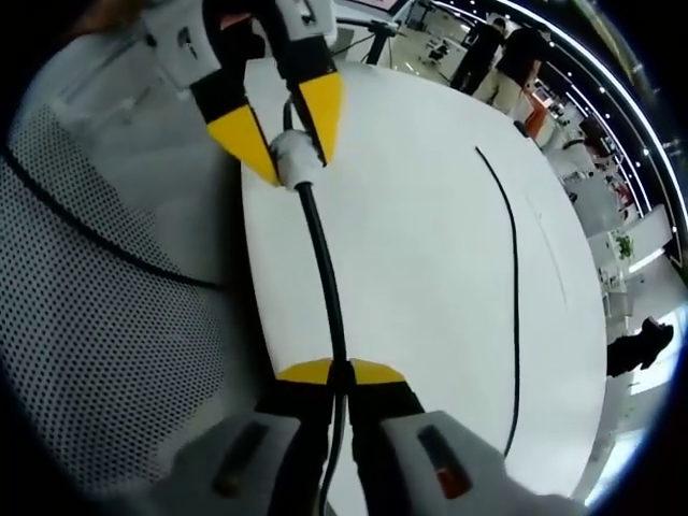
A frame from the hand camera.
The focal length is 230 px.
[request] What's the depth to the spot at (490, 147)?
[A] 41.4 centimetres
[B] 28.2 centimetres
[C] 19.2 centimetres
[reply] A
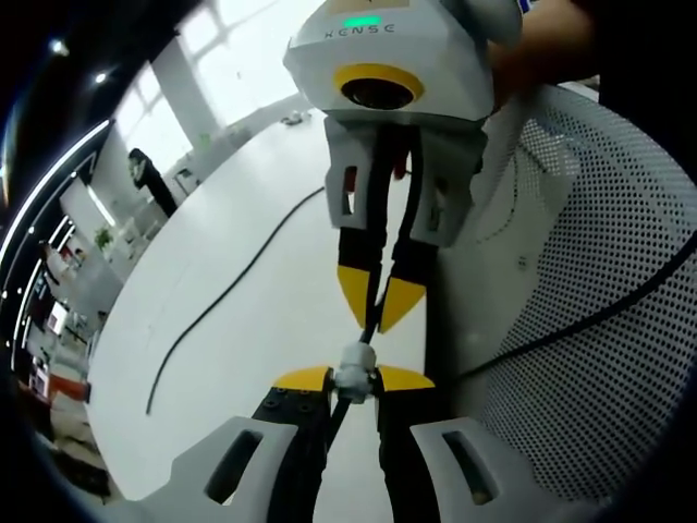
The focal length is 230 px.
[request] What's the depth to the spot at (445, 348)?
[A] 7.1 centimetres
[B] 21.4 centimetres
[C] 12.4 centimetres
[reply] B
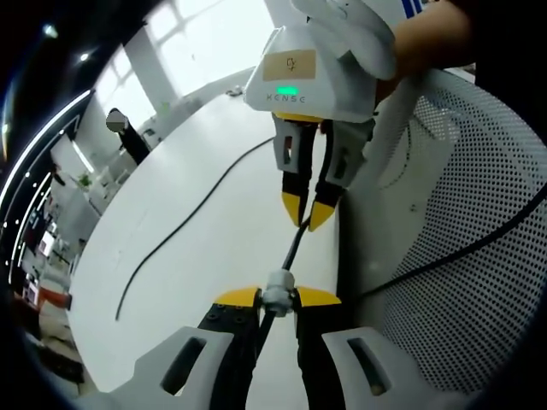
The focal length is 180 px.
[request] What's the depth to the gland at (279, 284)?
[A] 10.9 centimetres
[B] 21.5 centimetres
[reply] A
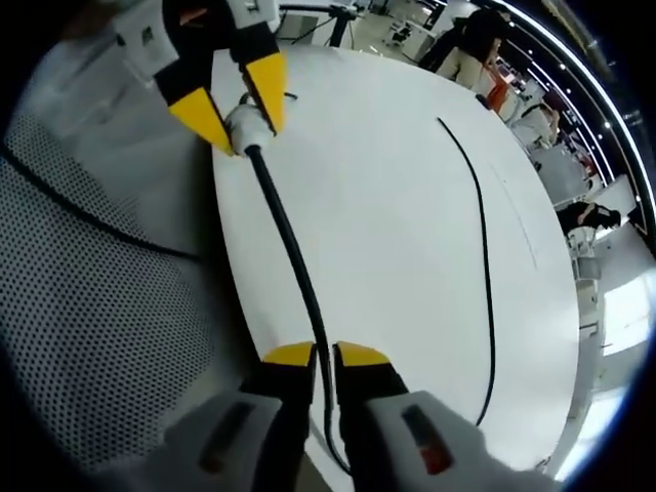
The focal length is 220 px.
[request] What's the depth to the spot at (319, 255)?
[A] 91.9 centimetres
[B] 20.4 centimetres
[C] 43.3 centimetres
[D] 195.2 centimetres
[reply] B
